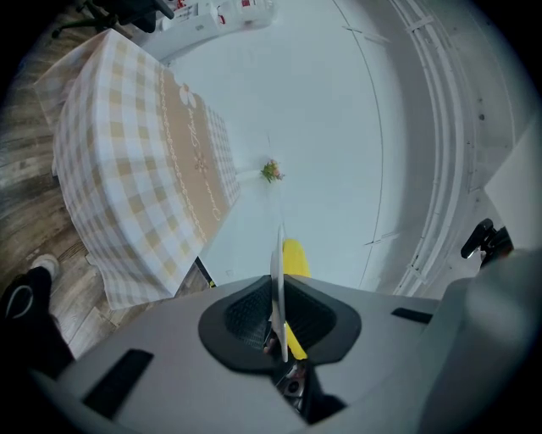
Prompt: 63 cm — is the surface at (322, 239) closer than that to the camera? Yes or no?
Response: no

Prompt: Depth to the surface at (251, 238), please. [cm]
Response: From the viewpoint of this photo, the surface at (251, 238) is 121.8 cm away.

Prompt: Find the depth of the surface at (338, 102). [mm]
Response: Along the camera's viewing axis, the surface at (338, 102) is 800 mm out.

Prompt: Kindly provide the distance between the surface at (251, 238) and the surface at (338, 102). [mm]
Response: Measured point to point, the surface at (251, 238) and the surface at (338, 102) are 1468 mm apart.

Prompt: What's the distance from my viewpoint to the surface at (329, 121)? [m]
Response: In this image, the depth of the surface at (329, 121) is roughly 0.866 m.

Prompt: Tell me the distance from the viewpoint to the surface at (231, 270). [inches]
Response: The z-distance from the camera to the surface at (231, 270) is 54.0 in.

